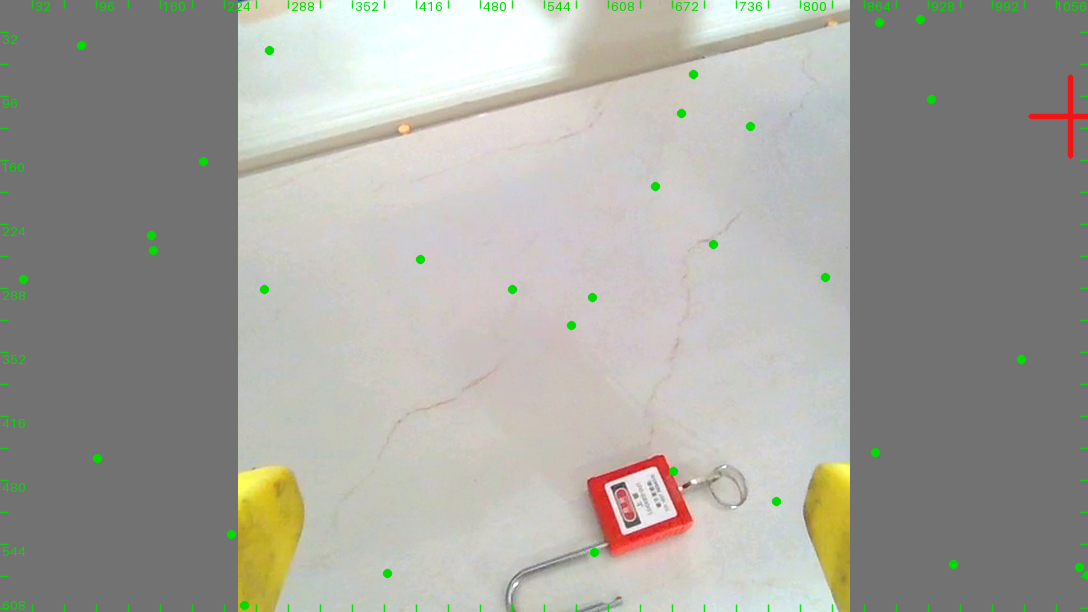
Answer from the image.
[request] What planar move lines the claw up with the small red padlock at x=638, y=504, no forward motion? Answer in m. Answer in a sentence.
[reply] The move is 0.047 metres to the right and 0.135 metres down.
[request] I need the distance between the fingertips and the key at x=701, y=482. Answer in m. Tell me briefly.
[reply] About 0.217 metres from the key at x=701, y=482.
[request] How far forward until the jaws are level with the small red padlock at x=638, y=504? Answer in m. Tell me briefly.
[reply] 0.121 metres forward.
